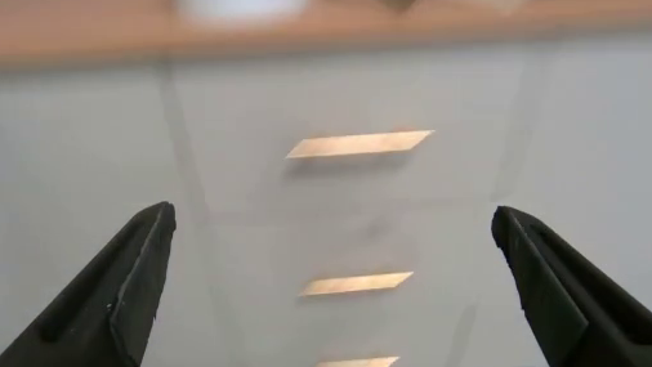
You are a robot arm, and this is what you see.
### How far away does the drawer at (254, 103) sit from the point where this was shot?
~47.4 centimetres

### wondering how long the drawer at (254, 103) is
~39.4 centimetres

